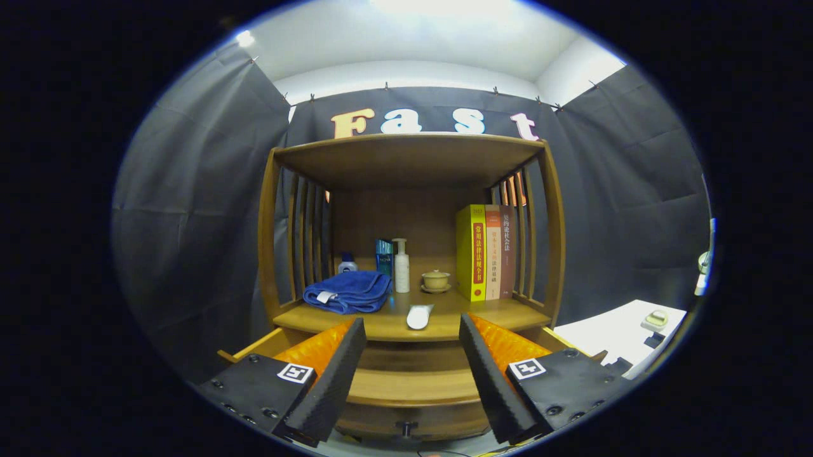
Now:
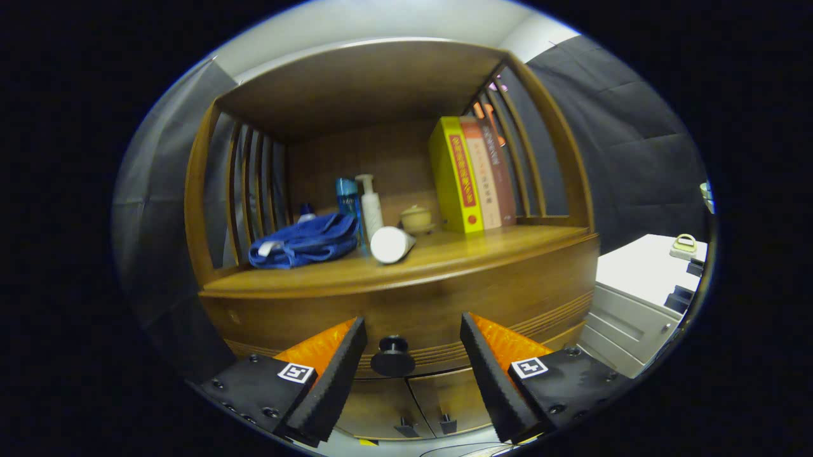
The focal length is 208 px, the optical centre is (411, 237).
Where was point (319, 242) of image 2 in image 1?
[367, 301]
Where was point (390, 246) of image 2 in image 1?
[418, 320]
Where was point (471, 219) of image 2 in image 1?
[477, 292]
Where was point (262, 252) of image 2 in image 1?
[320, 299]
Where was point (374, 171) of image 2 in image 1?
[407, 231]
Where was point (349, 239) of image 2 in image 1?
[384, 295]
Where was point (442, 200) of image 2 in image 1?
[459, 267]
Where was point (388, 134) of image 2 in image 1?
[424, 199]
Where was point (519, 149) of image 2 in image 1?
[527, 237]
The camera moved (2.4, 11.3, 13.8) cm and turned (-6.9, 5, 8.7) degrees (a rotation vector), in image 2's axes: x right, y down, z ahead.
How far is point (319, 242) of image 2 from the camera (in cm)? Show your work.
Same point in image 1: (367, 301)
Lens distortion: too large to triangulate
Depth: about 29.0 cm
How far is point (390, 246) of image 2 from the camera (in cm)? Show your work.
Same point in image 1: (418, 320)
Lens distortion: too large to triangulate
Depth: about 21.5 cm
